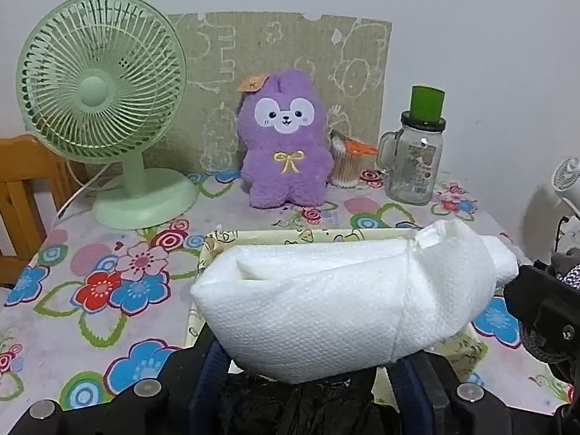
(1) If tape were laid horizontally from the left edge of the picture, which would it reach using less tape, the green lid or the purple plush toy?
Solution: the purple plush toy
(2) To grab the green lid from the side while staying clear of the purple plush toy, approach from its left or right side, camera's view?
Solution: right
